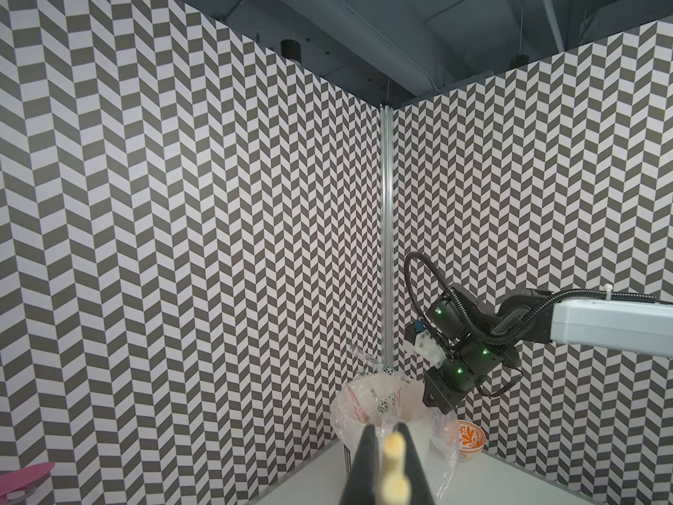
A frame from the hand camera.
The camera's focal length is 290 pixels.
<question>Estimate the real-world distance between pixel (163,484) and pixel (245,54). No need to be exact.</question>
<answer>About 772 mm apart.</answer>
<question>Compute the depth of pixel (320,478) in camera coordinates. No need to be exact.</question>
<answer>664 mm from the camera.</answer>
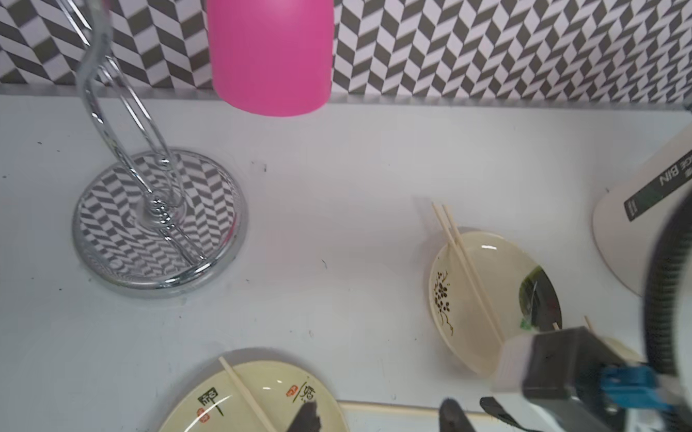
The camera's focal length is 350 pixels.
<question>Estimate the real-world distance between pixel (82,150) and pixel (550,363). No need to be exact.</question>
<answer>About 460 mm apart.</answer>
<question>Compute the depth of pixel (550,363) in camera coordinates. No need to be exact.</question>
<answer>140 mm from the camera.</answer>
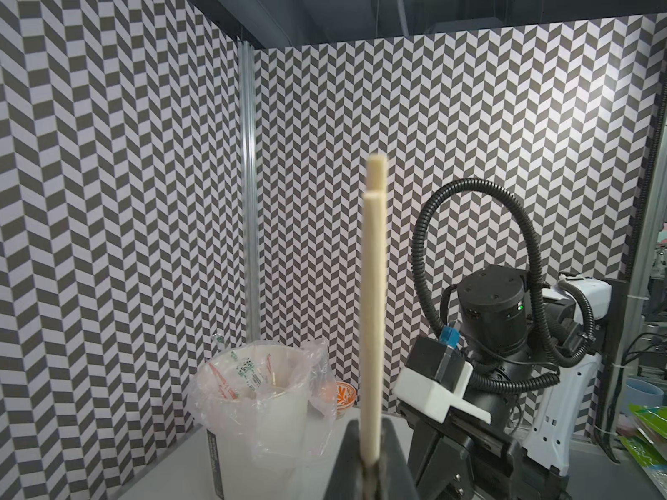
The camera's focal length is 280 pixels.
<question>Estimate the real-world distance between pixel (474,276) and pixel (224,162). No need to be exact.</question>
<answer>About 697 mm apart.</answer>
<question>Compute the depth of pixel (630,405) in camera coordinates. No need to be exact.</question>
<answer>579 mm from the camera.</answer>
